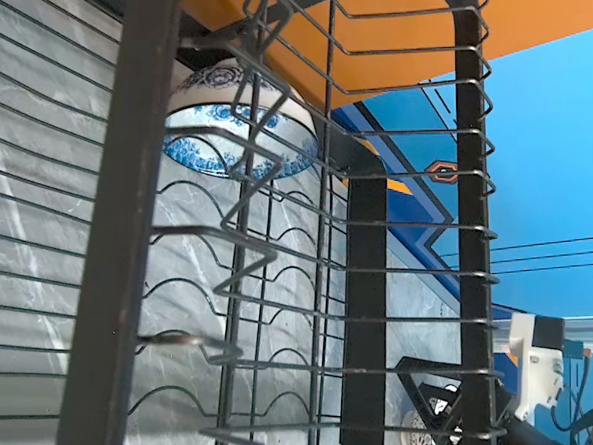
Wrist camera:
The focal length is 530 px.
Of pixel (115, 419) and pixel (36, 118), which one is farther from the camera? Pixel (36, 118)
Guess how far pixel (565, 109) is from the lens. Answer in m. Roughly 0.461 m
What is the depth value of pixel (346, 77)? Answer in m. Roughly 0.501 m
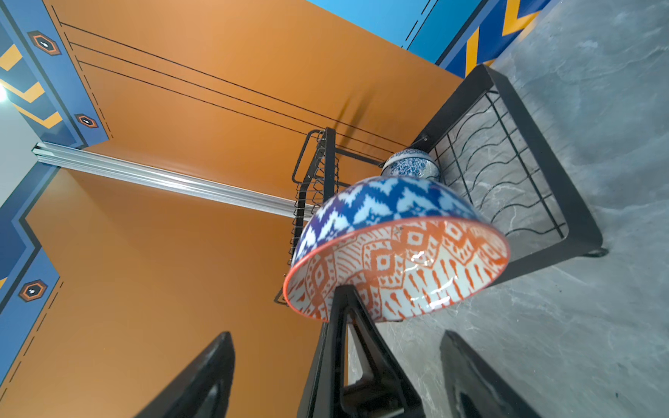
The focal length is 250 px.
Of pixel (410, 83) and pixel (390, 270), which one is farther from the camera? Pixel (410, 83)
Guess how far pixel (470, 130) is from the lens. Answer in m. Roughly 0.437 m
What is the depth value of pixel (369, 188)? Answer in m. Roughly 0.112 m
